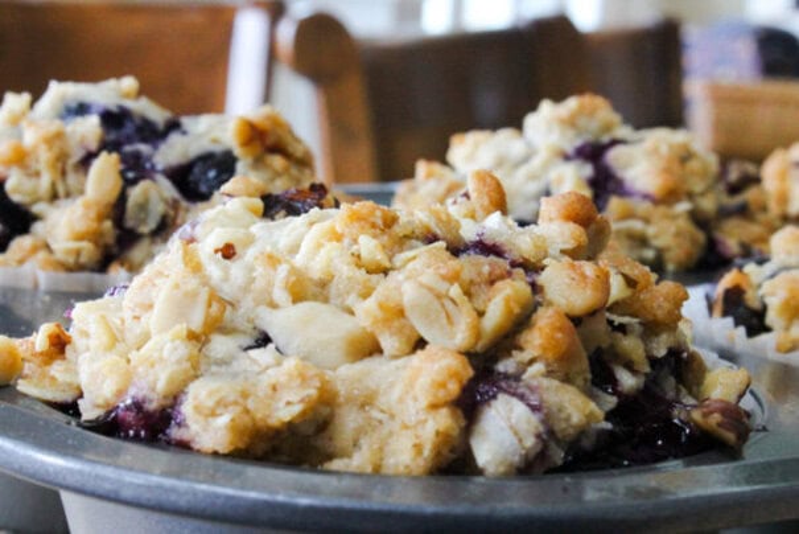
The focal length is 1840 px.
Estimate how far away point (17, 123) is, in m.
0.413
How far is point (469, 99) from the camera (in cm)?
66.5
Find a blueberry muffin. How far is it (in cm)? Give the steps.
Pixel: (594, 168)
Edges: (420, 163), (719, 200)
Size in pixels = √((719 - 420)² + (200 - 163)²) = 301 px
True size ≈ 7.3 cm
Depth = focal length × true size / size in pixels = 1840 × 7.3 / 301 = 44.6 cm
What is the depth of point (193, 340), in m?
0.309
